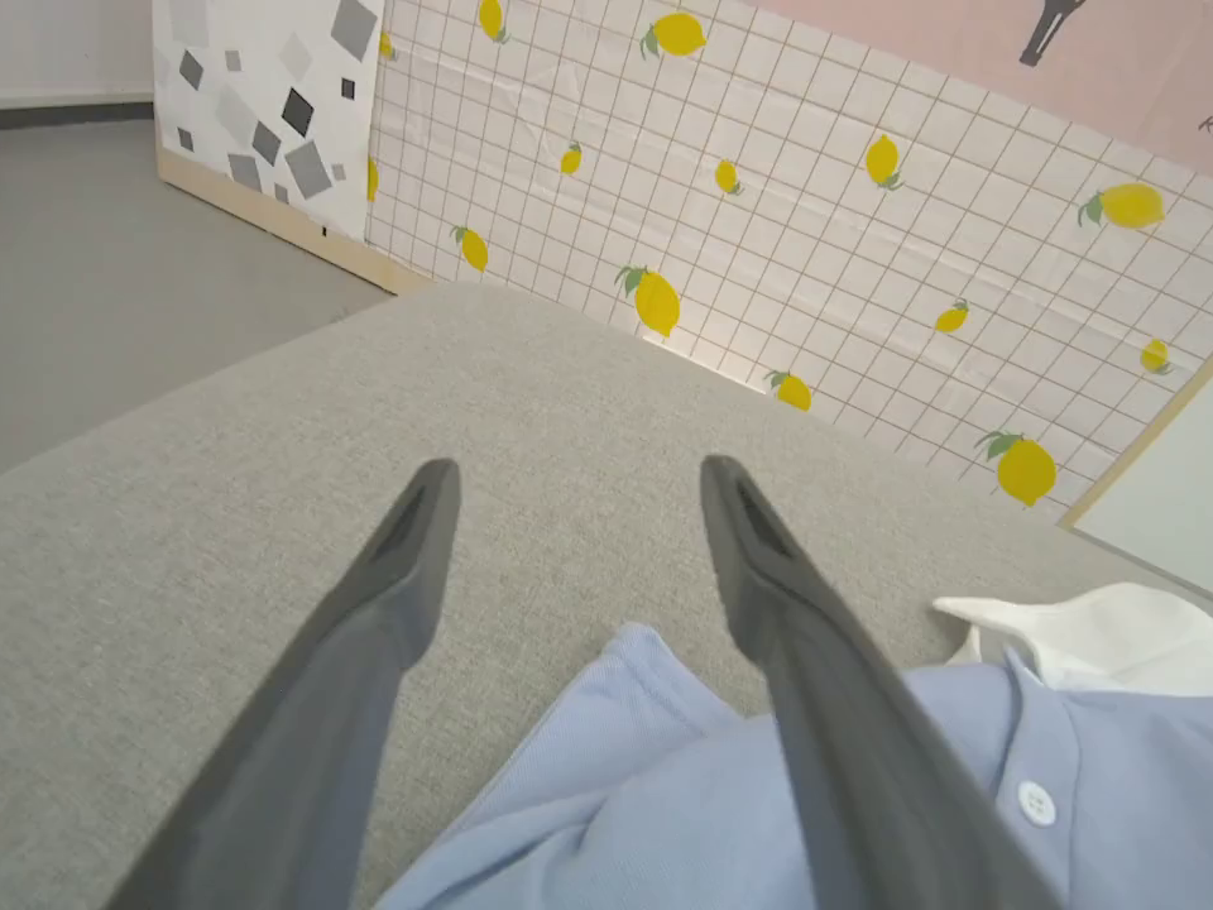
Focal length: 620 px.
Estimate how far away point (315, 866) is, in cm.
5.7
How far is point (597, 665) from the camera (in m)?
0.227
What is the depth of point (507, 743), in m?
0.206
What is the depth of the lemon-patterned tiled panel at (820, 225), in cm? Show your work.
Physical span ≈ 120.9 cm
Edges: (387, 60), (1197, 369)
Span in the image = √((1197 − 387)² + (369 − 60)²) = 867 px
Distance from the camera = focal length × physical span / span in the image = 620 × 120.9 / 867 = 86.5 cm
